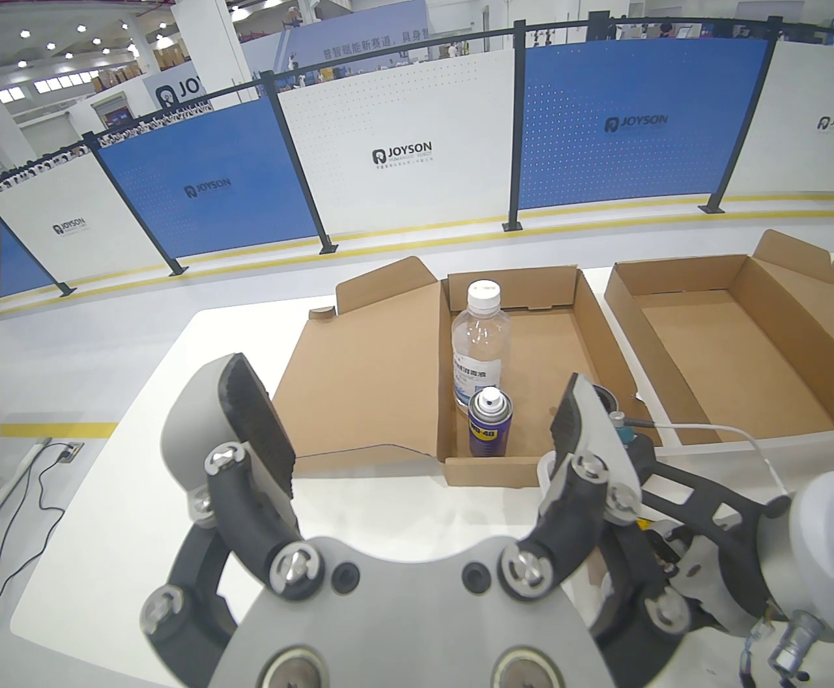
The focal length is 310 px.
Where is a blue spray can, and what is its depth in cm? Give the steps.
Position in the image: (490, 419)
Edge pixels: (468, 422), (511, 422)
Span in pixels = 511 - 468 = 43 px
Physical span ~ 4.1 cm
Depth = focal length * physical span / span in pixels = 310 * 4.1 / 43 = 29.6 cm
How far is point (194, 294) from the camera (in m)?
2.385
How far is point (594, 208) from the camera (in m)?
2.326
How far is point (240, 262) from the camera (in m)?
2.602
